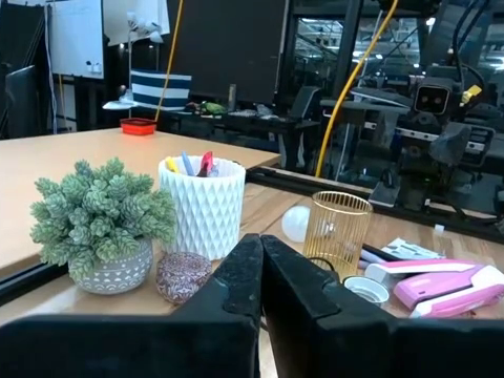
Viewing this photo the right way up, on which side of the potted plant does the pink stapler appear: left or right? right
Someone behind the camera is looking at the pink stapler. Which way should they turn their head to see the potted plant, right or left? left
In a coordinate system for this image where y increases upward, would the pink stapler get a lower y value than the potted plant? yes
